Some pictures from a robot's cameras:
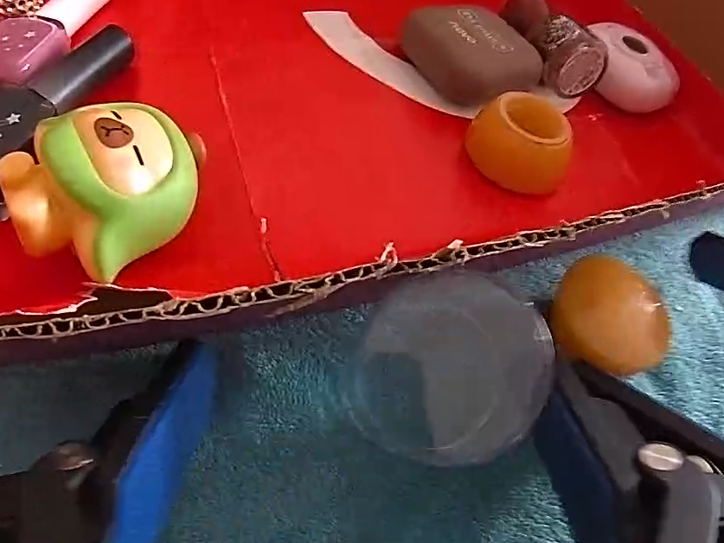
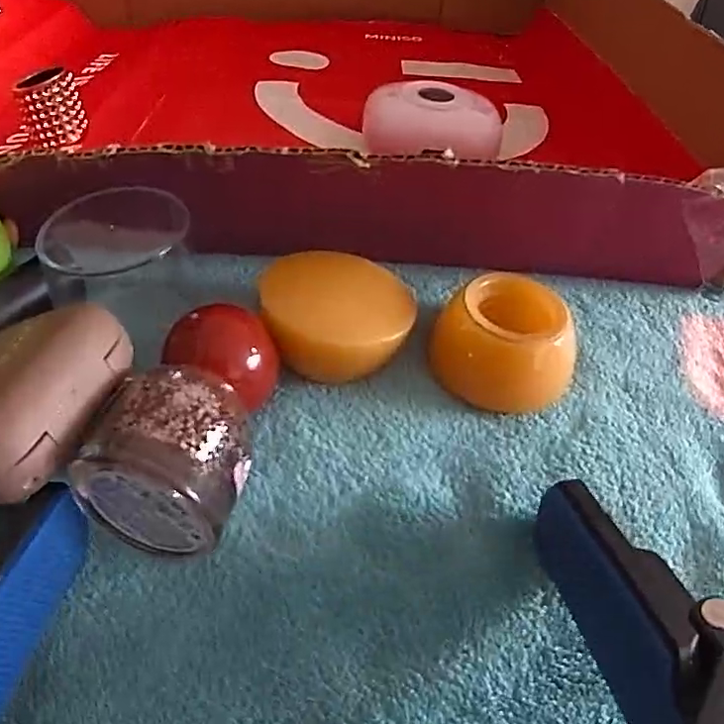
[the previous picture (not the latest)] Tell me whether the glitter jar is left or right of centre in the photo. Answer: Right
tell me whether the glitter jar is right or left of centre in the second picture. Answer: Left
